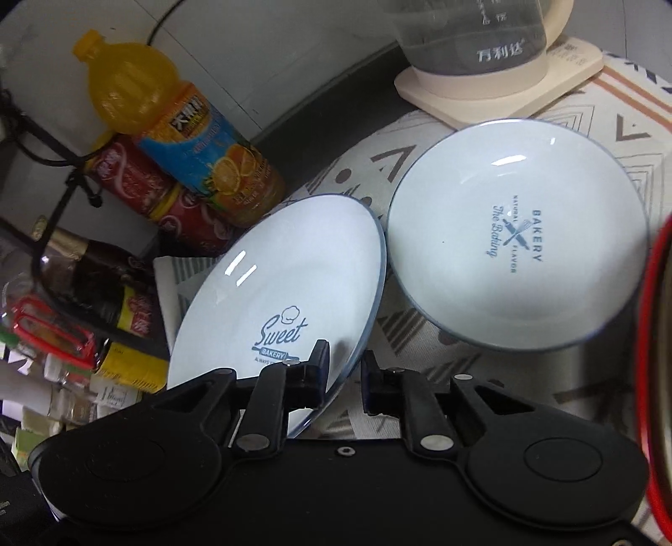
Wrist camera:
Measured in 3D, the distance from the red drink cans at (x=167, y=201) to the spot at (x=148, y=200) is 22 millimetres.
Looking at the red drink cans at (x=167, y=201) and the patterned cloth mat at (x=420, y=336), the one further back is the red drink cans.
From where the picture was taken, the orange juice bottle at (x=184, y=139) is about 222 millimetres away.
Relative to the camera, the spot at (x=425, y=53) sits at a depth of 204 millimetres.
Measured from the camera, the closer of the spot at (x=242, y=287) and the spot at (x=139, y=192) is the spot at (x=242, y=287).
From where the picture was taken, the spot at (x=386, y=289) is about 213 millimetres away.
The Euclidean distance from the spot at (x=425, y=53) to the patterned cloth mat at (x=420, y=336) measures 222 millimetres.
With the spot at (x=400, y=470) set to zero depth, the spot at (x=349, y=28) sits at 224 millimetres.
